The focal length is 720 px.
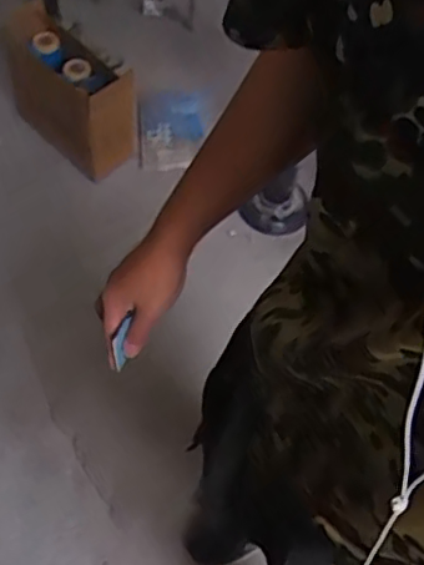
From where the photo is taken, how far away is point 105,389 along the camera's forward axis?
5.051 ft

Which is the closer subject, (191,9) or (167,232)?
(167,232)

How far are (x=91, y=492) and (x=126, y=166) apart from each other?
2.835ft

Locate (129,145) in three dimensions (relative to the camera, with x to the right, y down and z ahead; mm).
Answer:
(-214, -350, 1846)

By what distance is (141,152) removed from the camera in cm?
191.4

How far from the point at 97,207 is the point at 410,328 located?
155.2 cm

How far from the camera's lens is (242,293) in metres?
1.667

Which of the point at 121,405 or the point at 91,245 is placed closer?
the point at 121,405

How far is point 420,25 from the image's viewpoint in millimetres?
274

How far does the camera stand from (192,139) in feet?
6.370

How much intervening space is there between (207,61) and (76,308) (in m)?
0.896

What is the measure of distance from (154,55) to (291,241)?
768 millimetres

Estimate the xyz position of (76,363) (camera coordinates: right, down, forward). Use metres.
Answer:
(-0.297, 0.178, 1.548)

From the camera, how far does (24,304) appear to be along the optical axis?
5.226ft

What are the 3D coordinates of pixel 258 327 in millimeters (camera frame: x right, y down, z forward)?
(32, 32, 508)

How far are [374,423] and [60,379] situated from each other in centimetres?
120.1

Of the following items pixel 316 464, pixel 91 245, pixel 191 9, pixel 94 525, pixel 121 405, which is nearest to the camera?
pixel 316 464

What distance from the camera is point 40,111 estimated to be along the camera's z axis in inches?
74.32

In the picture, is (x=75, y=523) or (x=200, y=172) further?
(x=75, y=523)

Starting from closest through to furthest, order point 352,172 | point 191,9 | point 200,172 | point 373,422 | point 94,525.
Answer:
point 352,172
point 373,422
point 200,172
point 94,525
point 191,9

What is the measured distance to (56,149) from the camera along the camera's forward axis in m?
1.888

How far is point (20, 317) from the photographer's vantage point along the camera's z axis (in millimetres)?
1562

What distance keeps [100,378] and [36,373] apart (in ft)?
0.454
